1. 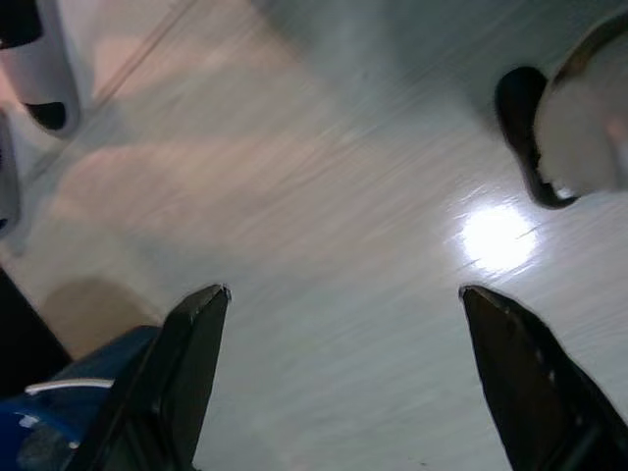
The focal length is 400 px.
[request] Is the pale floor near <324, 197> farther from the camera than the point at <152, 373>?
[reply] yes
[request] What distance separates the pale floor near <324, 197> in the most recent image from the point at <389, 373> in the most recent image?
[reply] approx. 0.274 m
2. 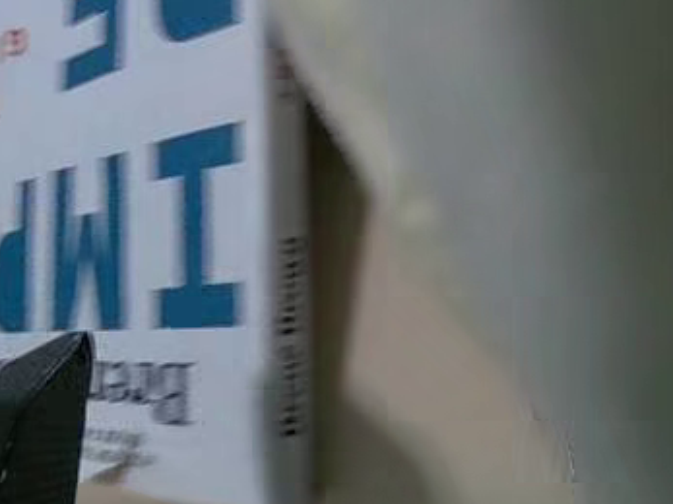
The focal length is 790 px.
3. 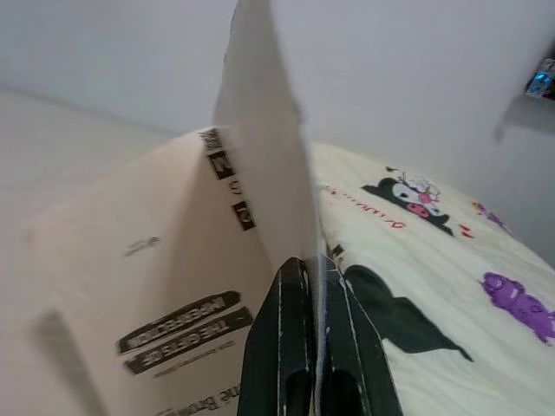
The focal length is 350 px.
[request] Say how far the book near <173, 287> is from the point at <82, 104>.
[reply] approx. 0.869 m
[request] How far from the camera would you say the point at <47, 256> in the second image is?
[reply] approx. 0.163 m
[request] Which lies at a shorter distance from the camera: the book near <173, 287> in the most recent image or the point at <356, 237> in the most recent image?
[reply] the book near <173, 287> in the most recent image
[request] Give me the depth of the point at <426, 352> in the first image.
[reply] approx. 0.565 m
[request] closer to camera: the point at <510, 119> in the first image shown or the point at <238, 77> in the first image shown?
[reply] the point at <510, 119> in the first image shown
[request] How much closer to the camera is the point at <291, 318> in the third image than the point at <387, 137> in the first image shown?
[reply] 0.444 m
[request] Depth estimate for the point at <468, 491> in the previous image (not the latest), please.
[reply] approx. 0.122 m
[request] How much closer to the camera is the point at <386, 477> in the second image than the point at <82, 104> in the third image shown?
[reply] 0.719 m
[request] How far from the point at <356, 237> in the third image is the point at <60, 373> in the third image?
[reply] approx. 0.366 m
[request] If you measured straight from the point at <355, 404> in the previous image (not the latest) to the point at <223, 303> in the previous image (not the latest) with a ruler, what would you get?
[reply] approx. 0.028 m
